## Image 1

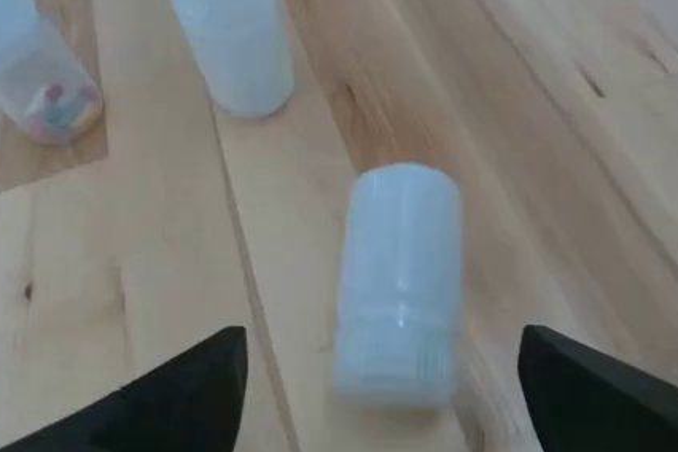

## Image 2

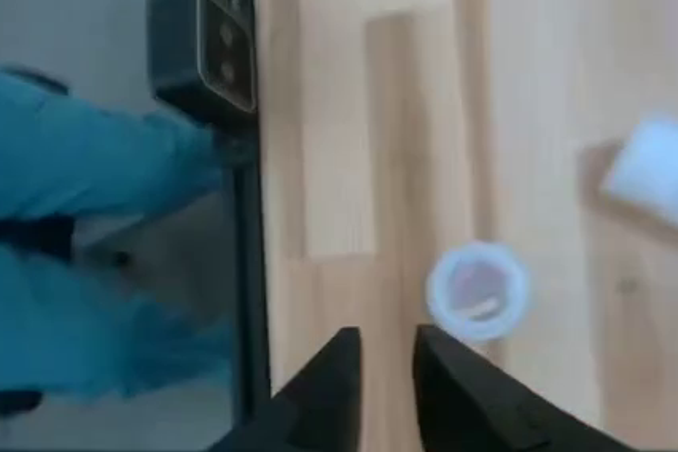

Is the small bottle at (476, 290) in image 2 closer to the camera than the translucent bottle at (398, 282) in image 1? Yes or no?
no
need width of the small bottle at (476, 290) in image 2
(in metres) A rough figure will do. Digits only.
0.03
